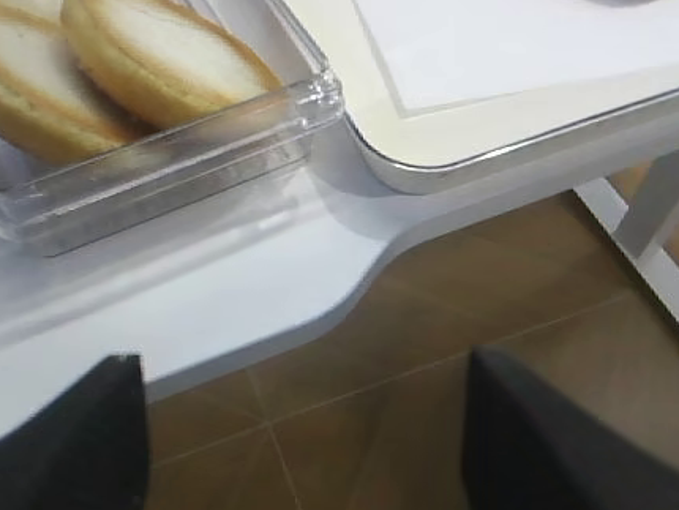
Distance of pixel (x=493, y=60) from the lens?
36.5 centimeters.
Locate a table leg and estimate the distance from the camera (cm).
(x=675, y=286), 125.6 centimeters
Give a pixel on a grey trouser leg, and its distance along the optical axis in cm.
Grey trouser leg not found.
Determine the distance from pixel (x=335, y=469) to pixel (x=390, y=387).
14.8 centimeters.
